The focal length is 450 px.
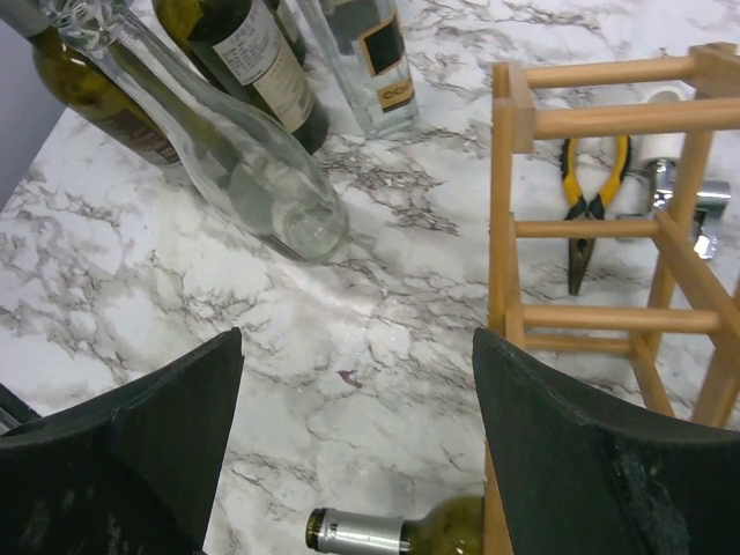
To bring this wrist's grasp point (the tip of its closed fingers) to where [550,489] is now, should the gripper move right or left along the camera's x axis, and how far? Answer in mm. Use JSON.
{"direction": "right", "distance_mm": 39}

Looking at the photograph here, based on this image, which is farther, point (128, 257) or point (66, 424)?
point (128, 257)

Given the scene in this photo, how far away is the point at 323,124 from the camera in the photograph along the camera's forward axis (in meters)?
0.48

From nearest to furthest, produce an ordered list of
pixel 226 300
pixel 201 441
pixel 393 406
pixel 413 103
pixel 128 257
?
pixel 201 441
pixel 393 406
pixel 413 103
pixel 226 300
pixel 128 257

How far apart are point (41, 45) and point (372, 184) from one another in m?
0.28

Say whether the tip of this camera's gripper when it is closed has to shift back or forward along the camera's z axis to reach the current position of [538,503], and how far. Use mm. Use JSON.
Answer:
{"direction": "back", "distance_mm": 59}

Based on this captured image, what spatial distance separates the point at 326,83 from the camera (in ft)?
1.67

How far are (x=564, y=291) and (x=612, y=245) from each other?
0.193 ft

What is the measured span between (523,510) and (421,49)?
0.49 m

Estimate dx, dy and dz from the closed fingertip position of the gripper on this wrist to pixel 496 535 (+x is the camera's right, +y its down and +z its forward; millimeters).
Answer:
(76, 126, 107)

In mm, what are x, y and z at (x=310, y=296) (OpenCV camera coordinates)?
(-63, 16, 455)

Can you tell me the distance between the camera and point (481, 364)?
0.445 feet

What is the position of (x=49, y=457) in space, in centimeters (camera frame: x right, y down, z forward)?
(-4.4, 2.4, 6.1)

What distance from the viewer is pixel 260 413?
44.0cm

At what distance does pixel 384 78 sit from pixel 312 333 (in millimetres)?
244

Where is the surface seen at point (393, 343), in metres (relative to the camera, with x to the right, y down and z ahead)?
(0.019, 0.059, 0.425)

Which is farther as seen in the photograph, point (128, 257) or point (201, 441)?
point (128, 257)

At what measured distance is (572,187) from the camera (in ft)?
1.33

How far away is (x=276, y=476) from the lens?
422mm

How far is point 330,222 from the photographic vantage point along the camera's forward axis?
39.5 cm

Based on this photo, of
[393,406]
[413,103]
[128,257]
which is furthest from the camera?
[128,257]

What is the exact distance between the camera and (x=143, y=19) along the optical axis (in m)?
0.60

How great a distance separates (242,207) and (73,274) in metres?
0.34

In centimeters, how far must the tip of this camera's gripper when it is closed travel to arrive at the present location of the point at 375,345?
28.3

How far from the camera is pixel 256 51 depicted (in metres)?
0.35

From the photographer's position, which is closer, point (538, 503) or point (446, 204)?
point (538, 503)

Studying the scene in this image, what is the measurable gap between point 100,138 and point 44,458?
63.0 cm
